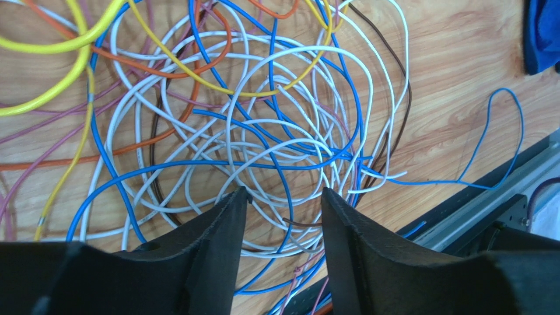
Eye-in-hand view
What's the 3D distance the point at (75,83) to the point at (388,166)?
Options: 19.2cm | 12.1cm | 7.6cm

19.2cm

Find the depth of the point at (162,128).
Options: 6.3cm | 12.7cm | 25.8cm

12.7cm

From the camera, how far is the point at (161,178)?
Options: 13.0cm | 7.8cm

13.0cm

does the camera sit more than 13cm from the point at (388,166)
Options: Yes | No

Yes

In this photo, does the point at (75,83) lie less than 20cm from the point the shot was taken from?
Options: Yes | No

Yes

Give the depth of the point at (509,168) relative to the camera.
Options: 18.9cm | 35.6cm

35.6cm

